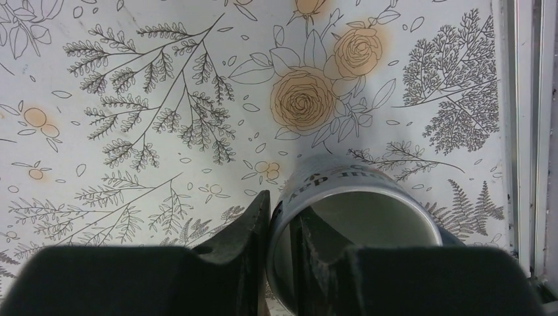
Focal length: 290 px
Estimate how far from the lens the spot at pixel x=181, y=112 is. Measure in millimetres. 169mm
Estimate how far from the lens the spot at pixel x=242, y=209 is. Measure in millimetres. 209mm
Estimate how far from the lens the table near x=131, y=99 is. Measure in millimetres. 163mm
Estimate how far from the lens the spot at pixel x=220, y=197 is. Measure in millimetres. 202mm
